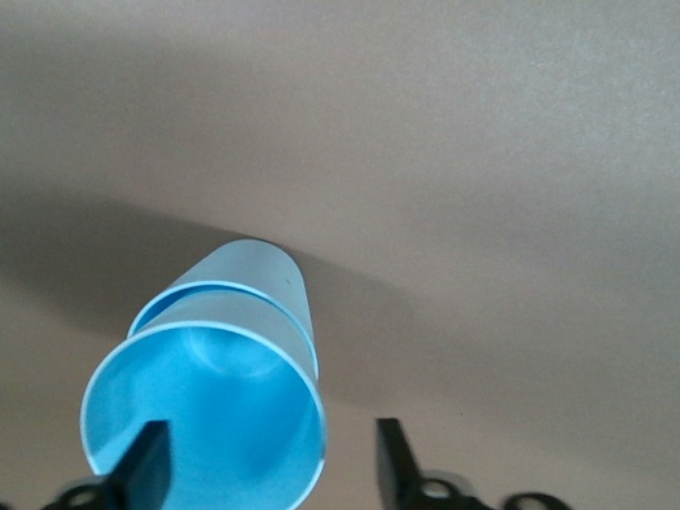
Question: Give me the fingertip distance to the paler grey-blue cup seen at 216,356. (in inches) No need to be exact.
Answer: 4 inches

